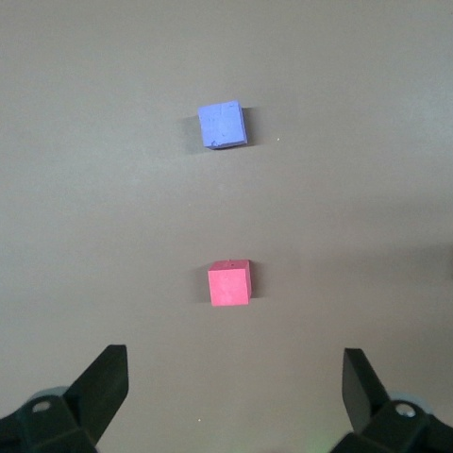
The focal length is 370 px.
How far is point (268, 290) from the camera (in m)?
0.63
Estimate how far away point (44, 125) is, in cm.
60.9
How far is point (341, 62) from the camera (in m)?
0.57
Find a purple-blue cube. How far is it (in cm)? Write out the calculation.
Pixel: (223, 127)
Edges: (218, 104), (226, 147)
Apparent size = √((226 - 218)² + (147 - 104)²) = 44 px
True size ≈ 6.3 cm
Distance = focal length · true size / apparent size = 370 · 6.3 / 44 = 53.0 cm
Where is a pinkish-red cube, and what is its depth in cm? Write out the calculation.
Pixel: (229, 276)
Edges: (210, 284), (250, 281)
Apparent size = √((250 - 210)² + (284 - 281)²) = 40 px
True size ≈ 6.4 cm
Distance = focal length · true size / apparent size = 370 · 6.4 / 40 = 59.2 cm
